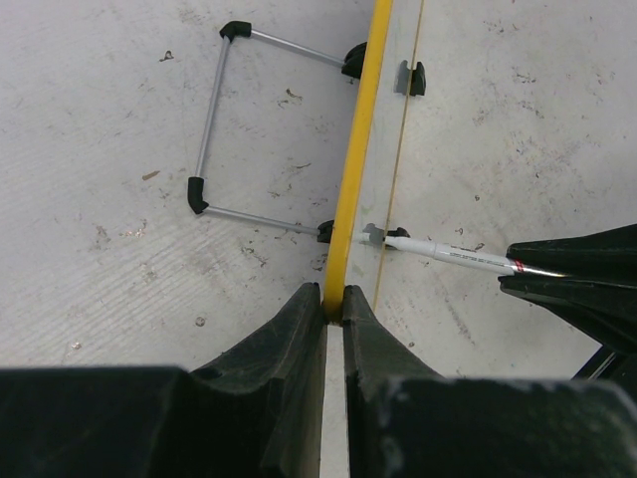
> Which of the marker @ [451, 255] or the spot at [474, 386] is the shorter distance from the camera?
Looks like the spot at [474, 386].
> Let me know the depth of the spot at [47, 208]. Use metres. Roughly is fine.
Maybe 0.30 metres.
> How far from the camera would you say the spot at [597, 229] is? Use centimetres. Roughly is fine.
Depth: 42 centimetres.
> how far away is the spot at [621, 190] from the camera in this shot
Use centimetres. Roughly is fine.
I'd estimate 44 centimetres.
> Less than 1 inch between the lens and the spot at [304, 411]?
nope
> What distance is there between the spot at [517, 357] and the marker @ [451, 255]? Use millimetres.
The distance is about 197 millimetres.
